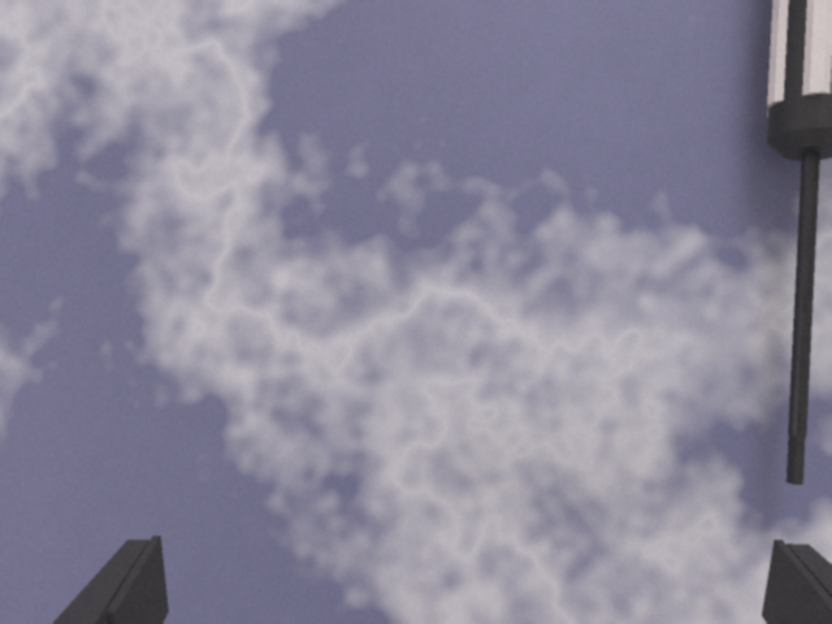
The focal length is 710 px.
Pointing the fingers straight at the screwdriver near (807, 143) calls for a shift of 7.3 cm to the right and 6.6 cm up.
The axial distance from the jaws to the screwdriver near (807, 143) is 5.2 cm.
Depth-wise, along the approach, the spot at pixel (338, 537) lies in front of the fingers by 4.2 cm.
For a straight-on approach to the spot at pixel (221, 302), shift the end effector 5.4 cm to the left and 2.9 cm up.
In the wrist camera frame, the gripper points at the spot at pixel (274, 100) by going up.
The lateral shift required before the jaws line up with the spot at pixel (274, 100) is 4.2 cm to the left.
To reach the spot at pixel (338, 537), the hand has to go left.
Counting only the direction the gripper points, the spot at pixel (221, 302) is ahead of the jaw tips by 6.1 cm.
